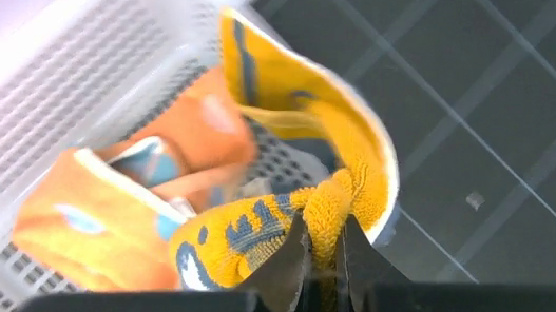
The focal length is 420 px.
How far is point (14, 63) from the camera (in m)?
0.30
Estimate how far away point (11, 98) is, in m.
0.31
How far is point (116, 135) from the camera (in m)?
0.39
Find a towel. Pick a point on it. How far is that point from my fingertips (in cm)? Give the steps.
Where the fingertips would meet: at (329, 222), depth ≈ 14.9 cm
Towel: at (103, 212), depth ≈ 33.6 cm
Forward = object depth − fingertip depth = 33.6 − 14.9 = 18.7 cm
Right of the fingertips ≈ -18.8 cm
Down from the fingertips ≈ 1.5 cm
Total distance = √(forward² + right² + down²) = √(18.7² + (-18.8)² + 1.5²) = 26.6 cm
